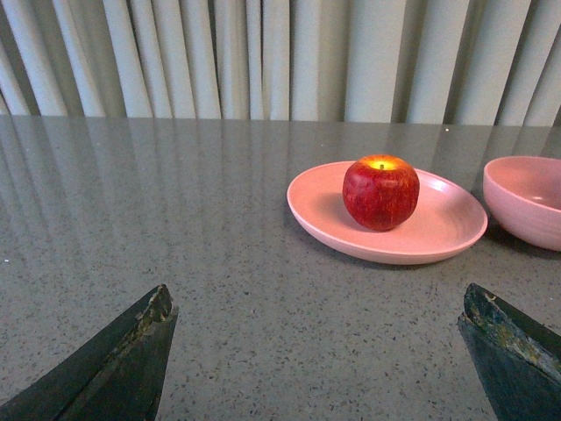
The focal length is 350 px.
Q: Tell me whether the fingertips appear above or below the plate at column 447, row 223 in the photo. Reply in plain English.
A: The fingertips appear below the plate at column 447, row 223 in the photo.
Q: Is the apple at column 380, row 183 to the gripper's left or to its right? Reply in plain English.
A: In this image, the apple at column 380, row 183 sits on the gripper's right.
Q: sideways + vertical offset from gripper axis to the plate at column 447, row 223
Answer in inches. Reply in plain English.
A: The sideways and vertical offset from the gripper's axis to the plate at column 447, row 223 is 6.3 in to the right and 4.5 in down.
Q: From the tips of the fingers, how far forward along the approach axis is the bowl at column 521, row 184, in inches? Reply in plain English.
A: Along the gripper's pointing direction, the bowl at column 521, row 184 lies ahead of the fingertips by 10.6 in.
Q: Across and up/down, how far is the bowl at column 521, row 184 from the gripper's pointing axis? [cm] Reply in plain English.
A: The alignment correction needed for the bowl at column 521, row 184 in the gripper's own frame is 25.8 cm to the right and 9.2 cm down.
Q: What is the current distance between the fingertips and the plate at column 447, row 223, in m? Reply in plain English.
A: Measured at the fingertips, my distance to the plate at column 447, row 223 is 0.298 m.
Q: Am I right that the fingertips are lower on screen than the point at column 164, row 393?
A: No.
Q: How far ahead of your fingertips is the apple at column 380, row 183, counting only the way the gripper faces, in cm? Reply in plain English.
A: Looking down the gripper's axis, the fingertips are behind the apple at column 380, row 183 by 20.2 cm.
